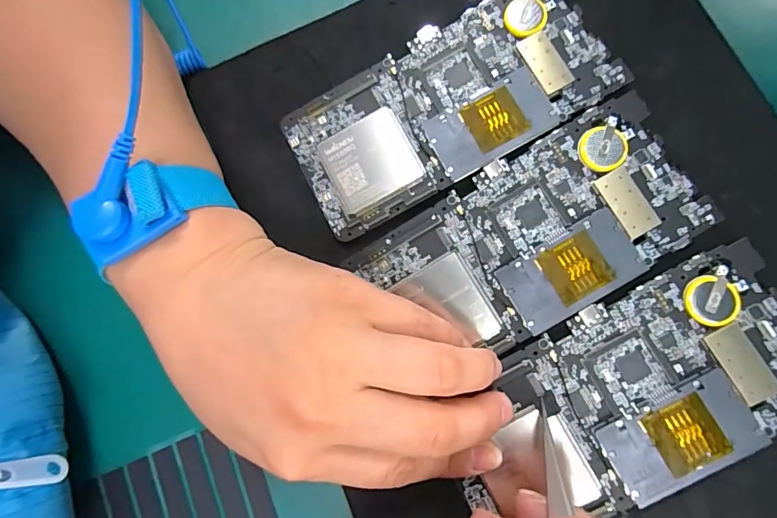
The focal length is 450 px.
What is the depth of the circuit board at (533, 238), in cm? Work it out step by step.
Edge pixels: (374, 284), (644, 103)
Physical size ~ 14.6 cm
Apparent size = sqrt((644 - 374)**2 + (284 - 103)**2) = 325 px
Depth = focal length * physical size / apparent size = 450 * 14.6 / 325 = 20.2 cm
